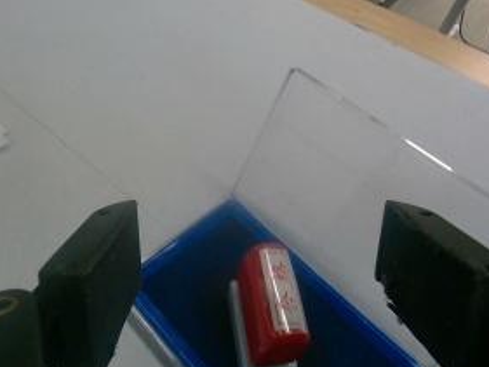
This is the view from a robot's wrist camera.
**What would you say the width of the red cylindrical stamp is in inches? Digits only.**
1.1

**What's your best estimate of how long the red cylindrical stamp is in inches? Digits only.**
2.1

